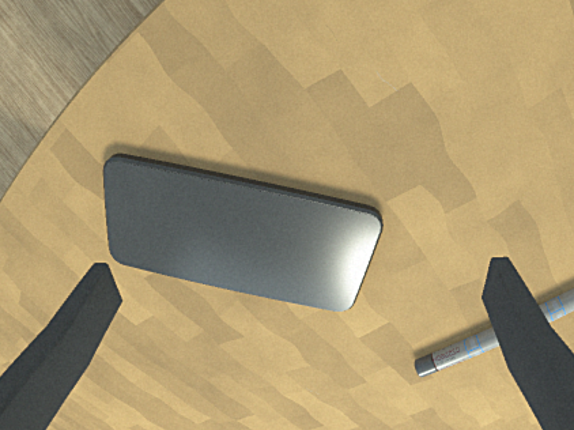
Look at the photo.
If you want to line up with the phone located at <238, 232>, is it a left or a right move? That's left.
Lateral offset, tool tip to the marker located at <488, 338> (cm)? I'd say 11.8cm to the right.
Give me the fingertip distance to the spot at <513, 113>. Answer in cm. It's 15.2cm.
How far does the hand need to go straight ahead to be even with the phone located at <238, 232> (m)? I'd say 0.108m.
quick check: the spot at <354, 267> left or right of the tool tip Going by the photo, right.
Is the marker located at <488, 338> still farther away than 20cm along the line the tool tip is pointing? nope
